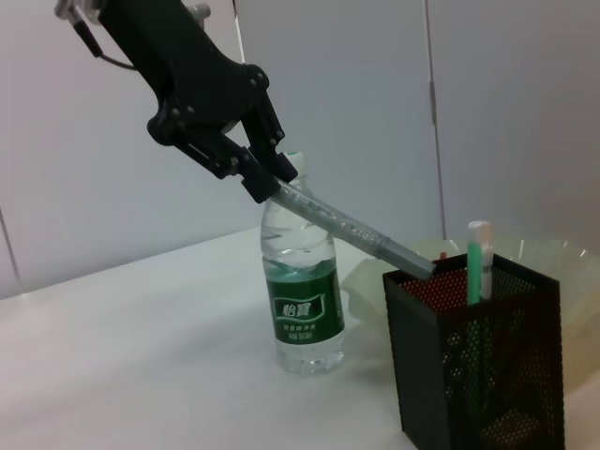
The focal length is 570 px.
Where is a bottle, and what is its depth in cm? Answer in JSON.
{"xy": [298, 250], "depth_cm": 44.2}
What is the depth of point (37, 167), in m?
0.812
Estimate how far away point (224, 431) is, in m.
0.412
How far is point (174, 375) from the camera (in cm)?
50.6
